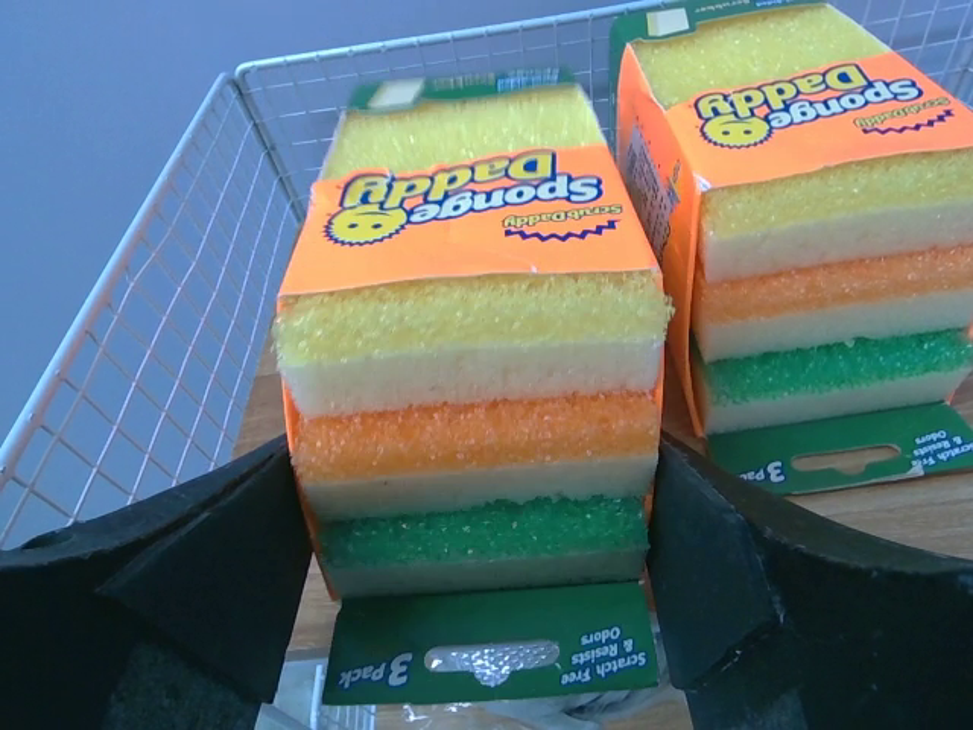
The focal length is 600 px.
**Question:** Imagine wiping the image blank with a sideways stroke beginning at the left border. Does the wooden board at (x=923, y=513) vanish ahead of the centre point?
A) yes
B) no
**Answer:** B

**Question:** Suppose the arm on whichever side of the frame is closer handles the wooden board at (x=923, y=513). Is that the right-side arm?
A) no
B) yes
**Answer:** B

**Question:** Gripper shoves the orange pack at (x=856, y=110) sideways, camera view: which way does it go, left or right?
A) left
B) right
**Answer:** B

